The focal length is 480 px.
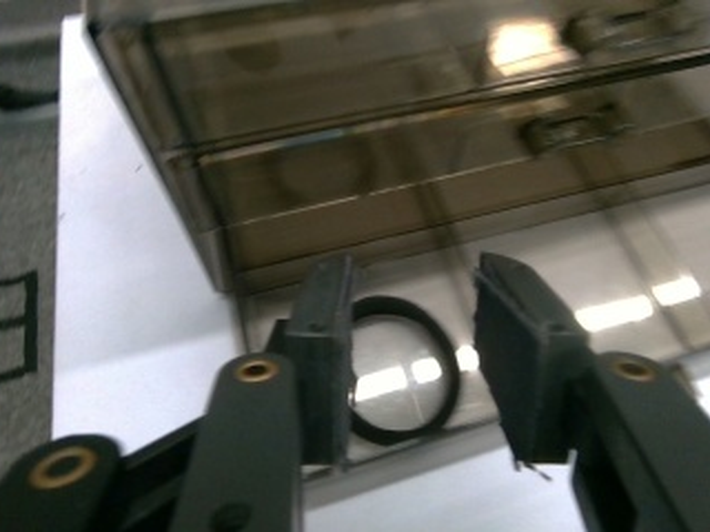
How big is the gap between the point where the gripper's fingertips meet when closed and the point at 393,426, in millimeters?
61

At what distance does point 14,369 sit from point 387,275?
0.825 meters

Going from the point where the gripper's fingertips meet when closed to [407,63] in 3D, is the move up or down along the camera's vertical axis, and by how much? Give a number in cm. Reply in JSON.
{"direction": "up", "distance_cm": 5.6}

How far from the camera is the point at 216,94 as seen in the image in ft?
0.353

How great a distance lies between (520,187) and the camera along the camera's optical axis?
0.200 metres

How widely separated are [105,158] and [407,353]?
0.155 m

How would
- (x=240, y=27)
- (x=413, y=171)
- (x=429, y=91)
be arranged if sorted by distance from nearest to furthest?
(x=240, y=27) → (x=429, y=91) → (x=413, y=171)

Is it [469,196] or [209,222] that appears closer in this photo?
[209,222]

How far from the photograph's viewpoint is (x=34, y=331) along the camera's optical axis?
803 millimetres

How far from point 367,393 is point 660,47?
13.3 cm

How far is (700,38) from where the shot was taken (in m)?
0.131

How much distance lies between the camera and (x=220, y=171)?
0.410 ft

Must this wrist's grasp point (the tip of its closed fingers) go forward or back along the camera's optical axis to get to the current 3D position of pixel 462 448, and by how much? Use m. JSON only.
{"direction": "forward", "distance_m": 0.039}

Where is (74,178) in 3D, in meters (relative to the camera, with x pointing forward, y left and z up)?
(0.207, 0.119, 0.037)

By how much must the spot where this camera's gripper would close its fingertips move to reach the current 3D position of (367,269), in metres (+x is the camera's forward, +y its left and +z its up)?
(0.069, 0.008, 0.006)

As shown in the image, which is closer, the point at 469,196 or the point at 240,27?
the point at 240,27

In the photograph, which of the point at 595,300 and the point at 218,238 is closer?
the point at 218,238

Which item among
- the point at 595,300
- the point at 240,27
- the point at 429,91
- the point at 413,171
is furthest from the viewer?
the point at 595,300

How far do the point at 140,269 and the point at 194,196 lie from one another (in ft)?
0.227

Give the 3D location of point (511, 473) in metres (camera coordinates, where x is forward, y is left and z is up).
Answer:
(0.149, -0.049, -0.065)

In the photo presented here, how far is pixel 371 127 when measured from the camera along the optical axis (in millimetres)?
127

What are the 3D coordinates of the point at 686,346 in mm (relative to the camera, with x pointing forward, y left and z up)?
(169, -119, -29)

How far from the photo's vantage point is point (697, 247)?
19.0 centimetres

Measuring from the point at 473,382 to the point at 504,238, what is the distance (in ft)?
0.200

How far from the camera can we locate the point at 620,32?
0.117 m

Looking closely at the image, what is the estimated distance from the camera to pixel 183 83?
0.103 meters

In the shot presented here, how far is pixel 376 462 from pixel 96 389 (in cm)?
9.6
